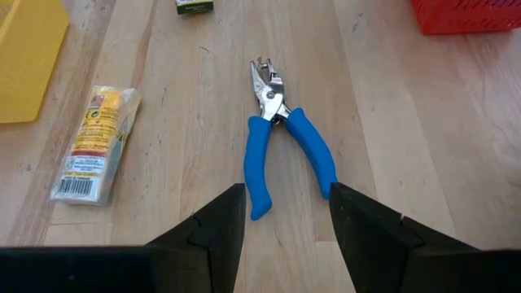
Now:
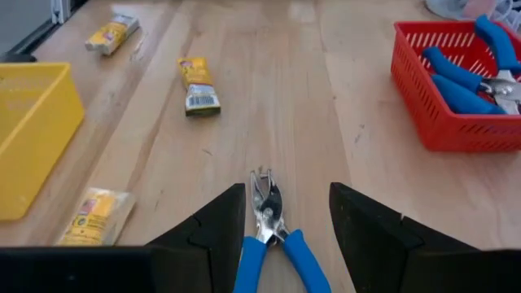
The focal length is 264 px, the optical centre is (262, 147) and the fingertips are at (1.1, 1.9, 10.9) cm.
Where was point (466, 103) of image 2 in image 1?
out of view
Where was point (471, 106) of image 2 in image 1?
out of view
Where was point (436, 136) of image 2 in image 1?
[433, 18]
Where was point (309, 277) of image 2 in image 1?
[313, 149]
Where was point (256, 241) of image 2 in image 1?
[260, 119]
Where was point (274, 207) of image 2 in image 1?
[276, 91]
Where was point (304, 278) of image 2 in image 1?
[307, 151]
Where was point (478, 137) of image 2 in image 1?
[474, 15]
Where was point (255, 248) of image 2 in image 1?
[260, 127]
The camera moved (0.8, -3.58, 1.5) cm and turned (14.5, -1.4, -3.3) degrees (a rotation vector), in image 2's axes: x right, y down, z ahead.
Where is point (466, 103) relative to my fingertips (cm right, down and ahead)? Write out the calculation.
Same point in image 1: out of view, so can't triangulate
Depth by eye ≈ 22.1 cm
Right of the camera ≈ 17.3 cm
Down from the camera ≈ -3.7 cm
Offset = (right, down, depth) - fingertips = (17.3, -3.7, 22.1) - (1.1, 1.9, 10.9) = (16.2, -5.6, 11.2) cm
Between the fingers? no
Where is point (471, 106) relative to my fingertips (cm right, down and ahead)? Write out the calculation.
Same point in image 1: out of view, so can't triangulate
Depth by eye ≈ 21.9 cm
Right of the camera ≈ 17.5 cm
Down from the camera ≈ -3.5 cm
Offset = (right, down, depth) - fingertips = (17.5, -3.5, 21.9) - (1.1, 1.9, 10.9) = (16.4, -5.4, 11.0) cm
Between the fingers? no
